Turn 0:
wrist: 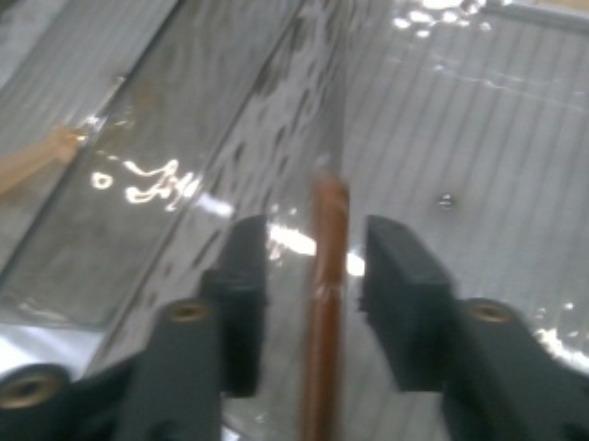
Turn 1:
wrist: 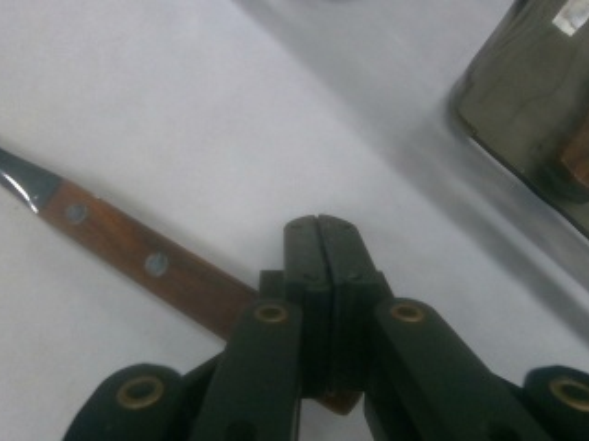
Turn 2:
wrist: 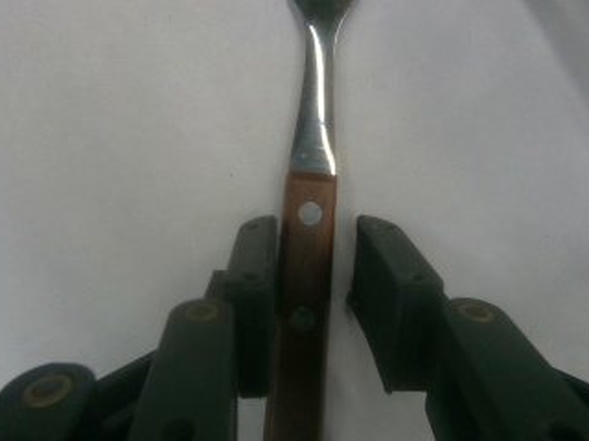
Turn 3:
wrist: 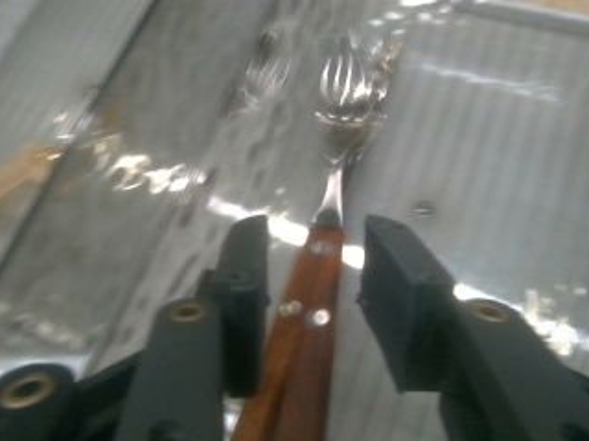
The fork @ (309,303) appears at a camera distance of 17 centimetres.
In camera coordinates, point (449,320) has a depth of 7 centimetres.
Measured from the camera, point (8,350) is 13 centimetres away.
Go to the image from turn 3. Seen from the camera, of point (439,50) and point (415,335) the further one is point (439,50).
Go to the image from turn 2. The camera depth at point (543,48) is 11 centimetres.
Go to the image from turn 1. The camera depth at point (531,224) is 12 centimetres.
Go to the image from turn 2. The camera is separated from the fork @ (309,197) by 9 centimetres.
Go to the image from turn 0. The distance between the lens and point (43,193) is 21 centimetres.
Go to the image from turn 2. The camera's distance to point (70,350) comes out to 11 centimetres.
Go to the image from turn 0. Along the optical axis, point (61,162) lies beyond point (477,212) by 3 centimetres.
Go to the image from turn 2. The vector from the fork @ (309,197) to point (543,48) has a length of 8 centimetres.
